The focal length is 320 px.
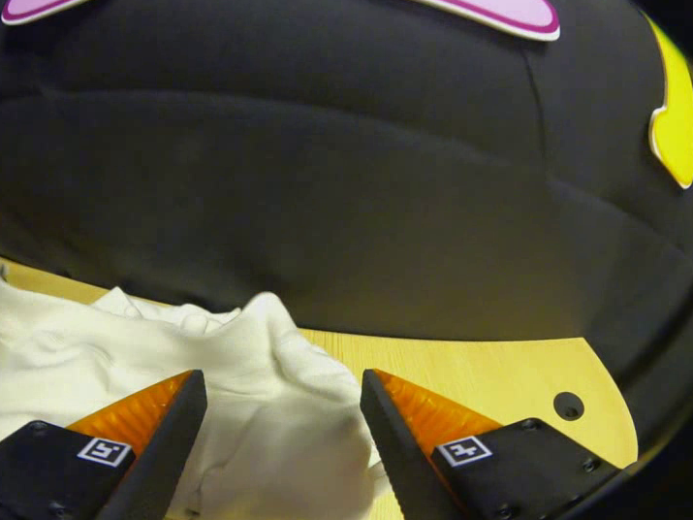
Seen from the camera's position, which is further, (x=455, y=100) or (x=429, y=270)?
(x=429, y=270)

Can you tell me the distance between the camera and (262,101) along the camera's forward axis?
14.4 centimetres

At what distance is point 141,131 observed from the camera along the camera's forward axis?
147 millimetres

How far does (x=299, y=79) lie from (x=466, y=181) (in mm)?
127

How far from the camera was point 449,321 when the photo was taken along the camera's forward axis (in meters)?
0.33

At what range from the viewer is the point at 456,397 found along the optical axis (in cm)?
28.6

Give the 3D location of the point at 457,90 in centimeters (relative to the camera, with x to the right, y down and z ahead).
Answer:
(6.9, -10.5, 14.5)

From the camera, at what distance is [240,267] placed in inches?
10.07

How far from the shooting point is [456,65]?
133 mm

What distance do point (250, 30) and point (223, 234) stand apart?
165 millimetres

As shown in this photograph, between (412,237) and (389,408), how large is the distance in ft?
0.49

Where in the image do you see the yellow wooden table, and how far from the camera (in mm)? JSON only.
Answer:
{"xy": [485, 373], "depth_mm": 325}

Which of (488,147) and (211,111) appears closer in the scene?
(211,111)

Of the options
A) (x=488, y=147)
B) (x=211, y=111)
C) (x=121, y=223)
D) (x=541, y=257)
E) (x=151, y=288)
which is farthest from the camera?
(x=151, y=288)

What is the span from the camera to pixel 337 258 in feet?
0.81

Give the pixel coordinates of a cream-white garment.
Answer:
(126, 373)

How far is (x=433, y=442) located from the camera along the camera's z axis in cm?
8.4

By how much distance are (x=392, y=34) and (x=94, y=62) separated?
174 millimetres

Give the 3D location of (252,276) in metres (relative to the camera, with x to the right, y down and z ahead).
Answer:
(-0.082, 0.017, 0.265)
